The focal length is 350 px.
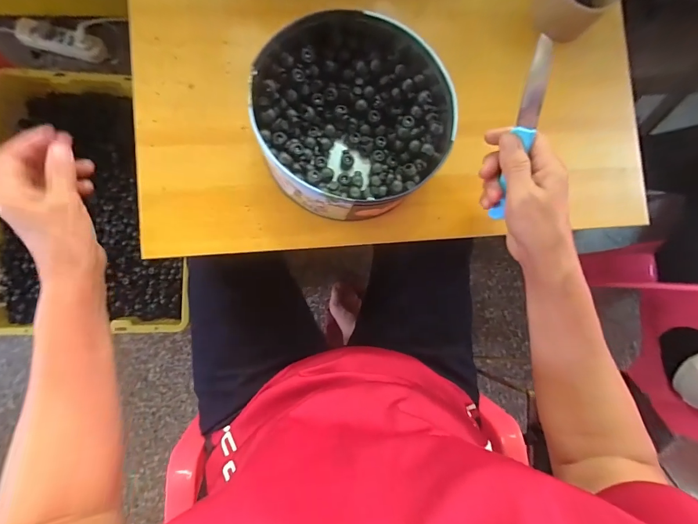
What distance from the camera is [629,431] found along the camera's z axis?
0.33 meters

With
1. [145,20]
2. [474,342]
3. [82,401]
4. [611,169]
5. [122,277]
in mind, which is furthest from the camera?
[474,342]

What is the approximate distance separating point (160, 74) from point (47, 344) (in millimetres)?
286

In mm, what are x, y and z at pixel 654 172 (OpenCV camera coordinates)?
(679, -200, 771)

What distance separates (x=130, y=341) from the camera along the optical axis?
0.85 metres

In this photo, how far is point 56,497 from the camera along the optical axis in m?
0.28

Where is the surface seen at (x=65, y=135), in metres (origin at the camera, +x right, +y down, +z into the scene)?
(-0.280, -0.125, 0.342)

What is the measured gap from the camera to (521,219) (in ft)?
1.03

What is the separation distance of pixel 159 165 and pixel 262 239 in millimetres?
133

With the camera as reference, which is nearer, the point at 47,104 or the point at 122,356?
the point at 47,104

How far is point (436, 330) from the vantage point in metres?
0.51

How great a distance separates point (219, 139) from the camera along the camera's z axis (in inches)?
15.08

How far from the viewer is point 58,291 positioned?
1.003 feet

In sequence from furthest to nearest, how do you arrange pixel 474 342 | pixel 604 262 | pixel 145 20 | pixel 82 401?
pixel 474 342 > pixel 604 262 > pixel 145 20 > pixel 82 401

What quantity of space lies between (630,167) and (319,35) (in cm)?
41.2

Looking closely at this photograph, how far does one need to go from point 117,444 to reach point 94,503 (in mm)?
46

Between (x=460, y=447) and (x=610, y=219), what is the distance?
37.0 cm

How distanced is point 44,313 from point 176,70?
274 millimetres

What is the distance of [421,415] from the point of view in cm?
33.1

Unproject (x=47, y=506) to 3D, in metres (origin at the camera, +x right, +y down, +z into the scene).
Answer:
(-0.243, 0.197, 0.279)

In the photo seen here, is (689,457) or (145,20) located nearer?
(145,20)

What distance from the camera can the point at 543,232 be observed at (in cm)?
30.7

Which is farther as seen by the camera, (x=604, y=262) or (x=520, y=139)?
(x=604, y=262)
